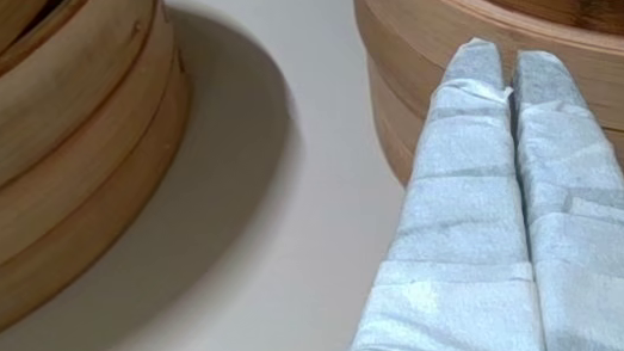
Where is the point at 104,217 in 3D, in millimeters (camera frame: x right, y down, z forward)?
(-87, 17, 354)

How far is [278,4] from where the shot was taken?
18.01 inches

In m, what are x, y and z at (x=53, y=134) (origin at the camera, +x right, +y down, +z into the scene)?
(-0.098, -0.017, 0.319)

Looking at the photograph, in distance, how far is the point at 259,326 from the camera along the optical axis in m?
0.327

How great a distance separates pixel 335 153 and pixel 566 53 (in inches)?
6.17

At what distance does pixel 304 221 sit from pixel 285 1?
161 mm

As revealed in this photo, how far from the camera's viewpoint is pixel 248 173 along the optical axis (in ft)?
1.246

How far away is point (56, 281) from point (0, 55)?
0.337 feet

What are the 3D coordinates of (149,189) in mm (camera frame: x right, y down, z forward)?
(-73, 5, 375)

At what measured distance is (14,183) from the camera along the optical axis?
314mm

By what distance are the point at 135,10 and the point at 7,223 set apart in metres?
0.106

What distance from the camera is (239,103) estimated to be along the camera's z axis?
1.352 feet

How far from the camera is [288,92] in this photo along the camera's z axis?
411mm

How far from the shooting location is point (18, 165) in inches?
12.29

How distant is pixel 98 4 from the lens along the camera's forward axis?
1.076 feet

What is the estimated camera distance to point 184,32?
1.496 ft
